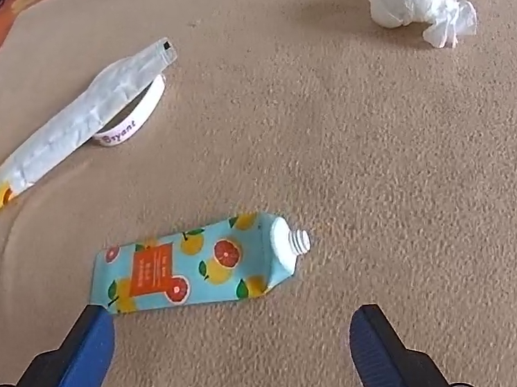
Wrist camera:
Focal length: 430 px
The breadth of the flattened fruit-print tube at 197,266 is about 3.4 cm.
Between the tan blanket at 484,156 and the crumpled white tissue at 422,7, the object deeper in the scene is the crumpled white tissue.
